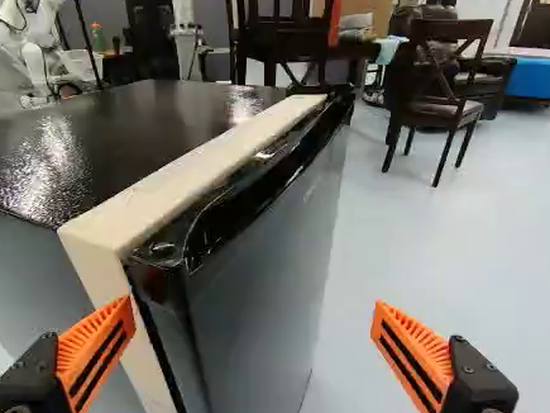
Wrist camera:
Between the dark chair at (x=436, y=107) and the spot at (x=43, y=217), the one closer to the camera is the spot at (x=43, y=217).
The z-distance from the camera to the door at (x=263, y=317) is 305 millimeters.
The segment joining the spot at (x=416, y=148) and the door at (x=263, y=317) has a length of 2739 millimeters.
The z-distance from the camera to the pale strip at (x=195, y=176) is 237 millimeters.
